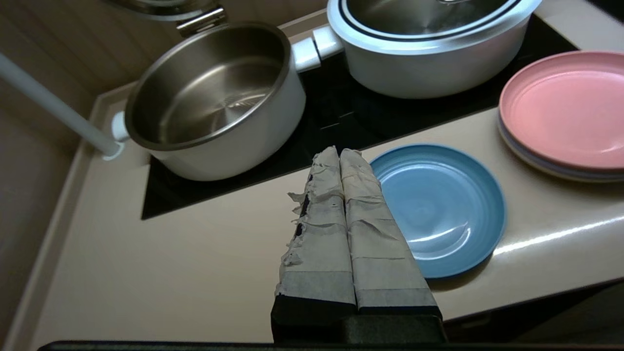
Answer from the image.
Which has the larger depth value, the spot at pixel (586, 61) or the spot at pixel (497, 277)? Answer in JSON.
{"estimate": "spot at pixel (586, 61)"}
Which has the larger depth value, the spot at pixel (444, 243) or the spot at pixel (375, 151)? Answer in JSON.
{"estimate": "spot at pixel (375, 151)"}
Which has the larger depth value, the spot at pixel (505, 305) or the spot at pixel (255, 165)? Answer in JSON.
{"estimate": "spot at pixel (255, 165)"}
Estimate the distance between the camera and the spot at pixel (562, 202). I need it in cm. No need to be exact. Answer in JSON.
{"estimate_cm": 39}
